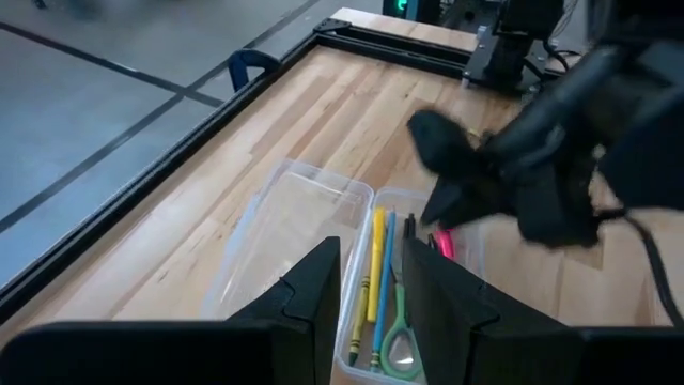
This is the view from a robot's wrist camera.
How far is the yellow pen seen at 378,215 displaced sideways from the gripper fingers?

Around 3.2 cm right.

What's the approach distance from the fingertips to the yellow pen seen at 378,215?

30.3 cm or so.

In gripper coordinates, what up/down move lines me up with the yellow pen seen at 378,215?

Move the gripper 11.6 cm down.

